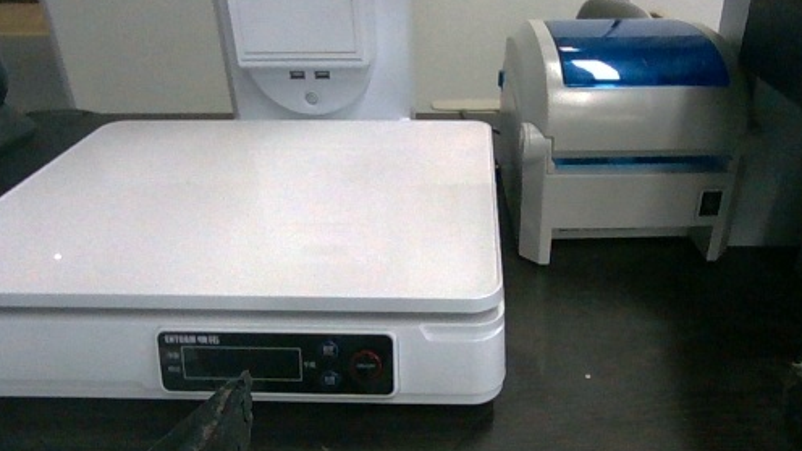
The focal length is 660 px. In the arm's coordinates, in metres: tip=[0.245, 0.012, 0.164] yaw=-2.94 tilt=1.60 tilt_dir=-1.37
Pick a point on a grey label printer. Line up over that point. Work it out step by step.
Grey label printer: pixel (626, 133)
Going straight down, the gripper lands: below the picture
Error right in the picture ≈ 0.117 m
Error up in the picture ≈ 0.393 m
Picture right, in the arm's axes = (cos(yaw), sin(yaw)) = (cos(-2.94), sin(-2.94)) = (-0.980, -0.200)
Picture up, in the arm's axes = (-sin(yaw), cos(yaw)) = (0.200, -0.980)
Move = error right * picture right + error up * picture up = 0.117 * (-0.980, -0.200) + 0.393 * (0.200, -0.980) = (-0.036, -0.409) m
New position = tip + move = (0.245, 0.012) + (-0.036, -0.409) = (0.209, -0.397) m
Distance to move = sqrt((-0.036)^2 + (-0.409)^2) = 0.411 m
Lined up before moving (within 0.02 m)? 0.411 >= 0.02, so no
